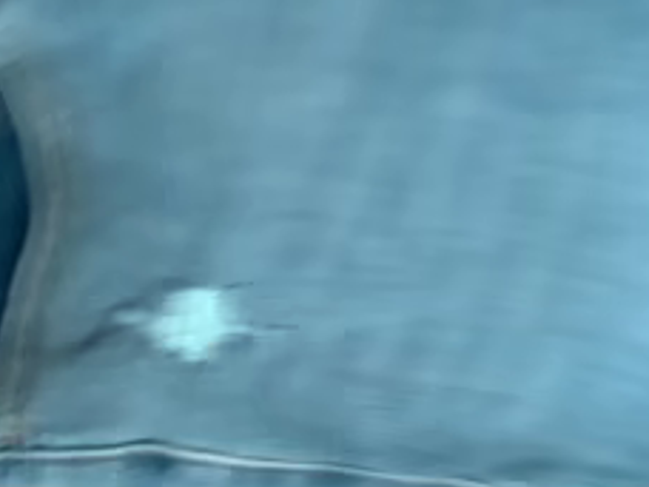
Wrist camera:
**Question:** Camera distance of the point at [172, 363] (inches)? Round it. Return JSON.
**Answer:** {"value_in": 9}

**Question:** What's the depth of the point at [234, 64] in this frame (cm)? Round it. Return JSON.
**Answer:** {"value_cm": 23}

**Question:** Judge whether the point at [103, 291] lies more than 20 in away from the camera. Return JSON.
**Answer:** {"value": false}

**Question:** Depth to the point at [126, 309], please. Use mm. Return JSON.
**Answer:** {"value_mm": 229}

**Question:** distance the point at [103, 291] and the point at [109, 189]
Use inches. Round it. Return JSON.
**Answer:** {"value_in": 1}

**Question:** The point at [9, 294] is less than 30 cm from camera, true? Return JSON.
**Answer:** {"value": true}

